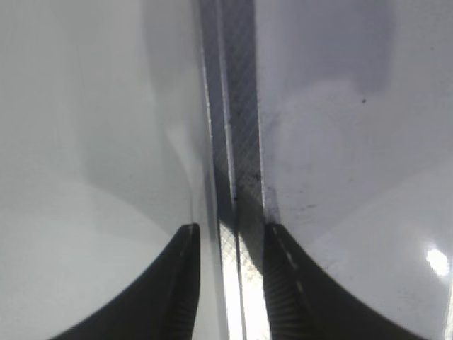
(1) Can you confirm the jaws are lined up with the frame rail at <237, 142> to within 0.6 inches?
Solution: Nope.
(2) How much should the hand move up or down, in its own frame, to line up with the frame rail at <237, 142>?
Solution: Up: 1.5 inches.
